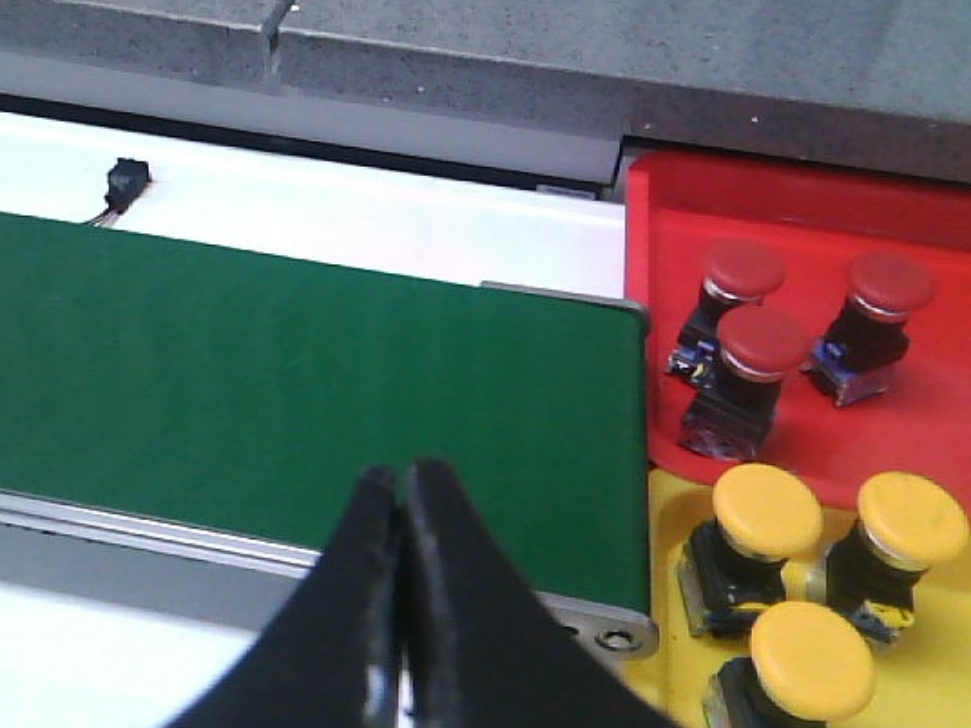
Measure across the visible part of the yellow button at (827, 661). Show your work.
Actual span: about 3.7 cm
Opposite edges: (754, 661), (872, 661)
Span in pixels = 872 - 754 = 118 px
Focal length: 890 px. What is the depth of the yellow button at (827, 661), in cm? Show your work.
Distance = focal length * actual span / span in pixels = 890 * 3.7 / 118 = 27.9 cm
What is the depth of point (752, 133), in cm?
52.1
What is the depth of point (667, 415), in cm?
44.8
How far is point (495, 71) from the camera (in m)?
0.529
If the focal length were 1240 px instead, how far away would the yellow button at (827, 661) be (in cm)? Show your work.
Distance = focal length * actual span / span in pixels = 1240 * 3.7 / 118 = 38.9 cm
